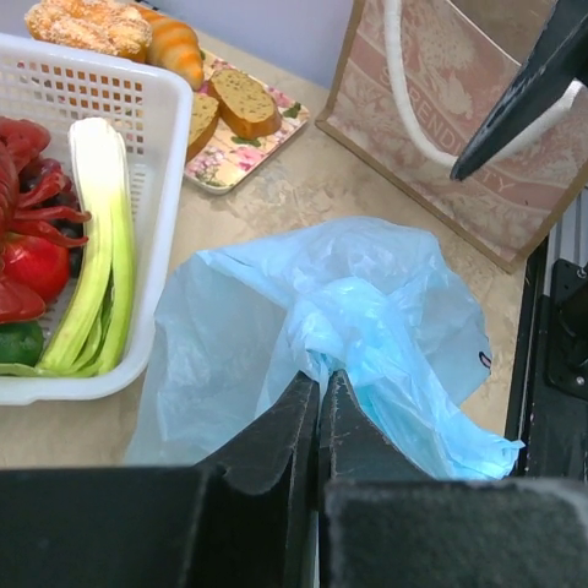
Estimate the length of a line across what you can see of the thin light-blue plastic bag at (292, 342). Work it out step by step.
Physical size ≈ 18.6 cm
Edge pixels: (155, 336), (490, 351)
Size in pixels = √((490 − 155)² + (351 − 336)²) = 335 px
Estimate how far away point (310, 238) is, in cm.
22.6
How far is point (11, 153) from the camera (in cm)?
39.8
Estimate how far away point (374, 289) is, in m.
0.175
